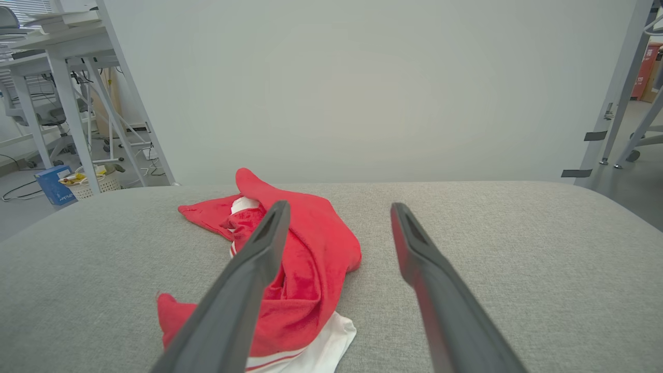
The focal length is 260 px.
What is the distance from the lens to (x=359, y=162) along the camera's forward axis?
2.291ft

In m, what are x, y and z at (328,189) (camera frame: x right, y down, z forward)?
(-0.003, 0.008, 0.471)

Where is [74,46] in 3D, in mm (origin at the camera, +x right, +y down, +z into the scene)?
(-915, -498, 861)

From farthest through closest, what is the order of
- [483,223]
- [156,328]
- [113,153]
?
[113,153] → [483,223] → [156,328]

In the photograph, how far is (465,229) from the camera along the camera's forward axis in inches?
12.82

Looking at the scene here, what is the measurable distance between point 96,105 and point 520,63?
120.88 inches

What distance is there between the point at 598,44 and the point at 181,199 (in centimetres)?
86.8

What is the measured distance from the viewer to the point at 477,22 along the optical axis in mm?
496

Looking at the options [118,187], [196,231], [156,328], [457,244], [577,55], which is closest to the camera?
[156,328]

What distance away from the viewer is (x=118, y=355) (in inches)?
8.72

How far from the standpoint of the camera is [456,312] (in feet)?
0.203

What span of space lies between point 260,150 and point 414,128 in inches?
16.95

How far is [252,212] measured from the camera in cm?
30.9

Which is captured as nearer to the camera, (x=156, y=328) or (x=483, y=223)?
(x=156, y=328)

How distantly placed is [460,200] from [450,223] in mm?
76

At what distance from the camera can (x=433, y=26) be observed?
51.4 cm

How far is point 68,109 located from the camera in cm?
98.3

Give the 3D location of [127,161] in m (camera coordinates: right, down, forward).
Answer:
(-1.628, -0.194, 2.003)

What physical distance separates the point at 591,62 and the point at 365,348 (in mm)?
688

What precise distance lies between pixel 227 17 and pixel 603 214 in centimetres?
80.2

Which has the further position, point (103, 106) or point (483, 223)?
point (103, 106)

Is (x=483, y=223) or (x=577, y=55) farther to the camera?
(x=577, y=55)

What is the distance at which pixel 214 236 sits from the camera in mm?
356
